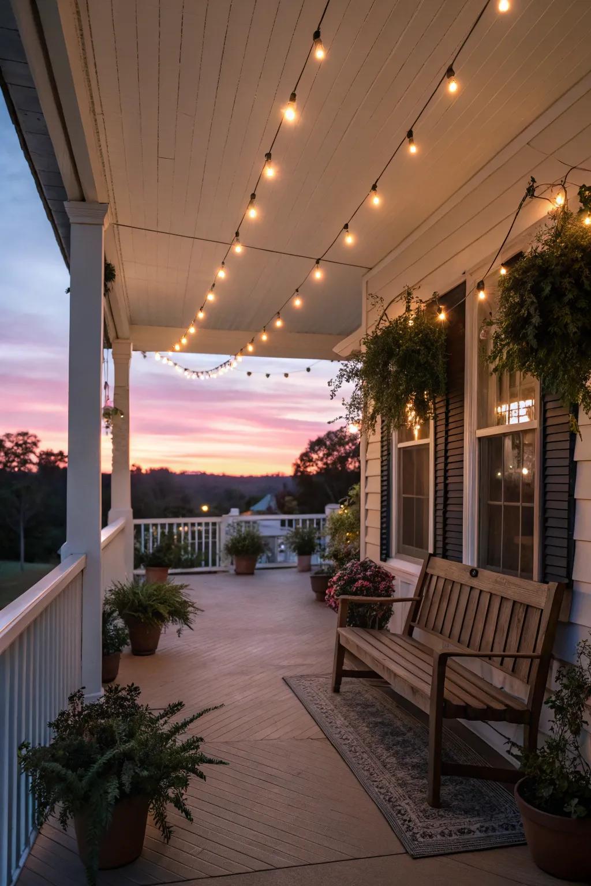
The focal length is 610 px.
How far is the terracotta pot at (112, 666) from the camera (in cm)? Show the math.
Edge pixels: (111, 653), (110, 683)
Real size ~ 20.0 cm
Size in pixels = sqrt((111 - 110)**2 + (683 - 653)**2) = 30 px
Distance from the camera = focal length * real size / size in pixels = 610 * 20.0 / 30 = 406.7 cm
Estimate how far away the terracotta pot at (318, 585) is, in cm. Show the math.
Edge pixels: (320, 572), (320, 602)
Real size ~ 34.5 cm
Size in pixels = 602 - 572 = 30 px
Distance from the camera = focal length * real size / size in pixels = 610 * 34.5 / 30 = 701.5 cm
